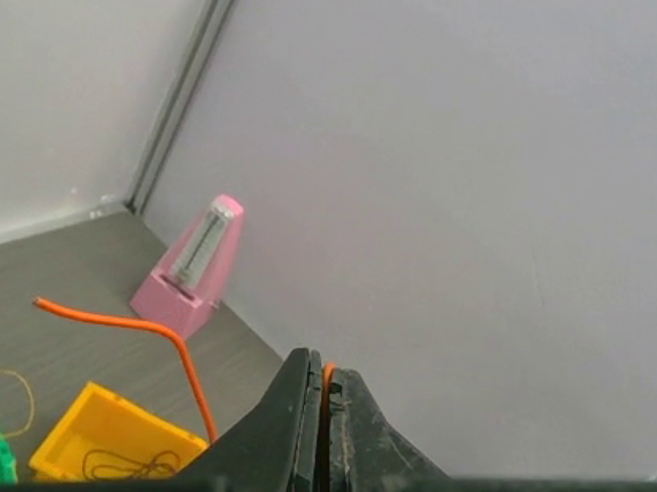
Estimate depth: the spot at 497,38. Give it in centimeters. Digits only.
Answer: 80.4
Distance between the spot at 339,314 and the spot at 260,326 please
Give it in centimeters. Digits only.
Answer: 12.7
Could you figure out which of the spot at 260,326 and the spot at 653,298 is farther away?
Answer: spot at 260,326
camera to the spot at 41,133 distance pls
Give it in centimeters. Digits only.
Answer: 88.7
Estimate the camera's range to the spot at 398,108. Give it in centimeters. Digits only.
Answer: 88.6
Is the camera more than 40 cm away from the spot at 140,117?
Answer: Yes.
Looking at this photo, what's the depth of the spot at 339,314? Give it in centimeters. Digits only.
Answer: 100.5
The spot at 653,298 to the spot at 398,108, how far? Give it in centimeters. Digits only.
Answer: 38.5
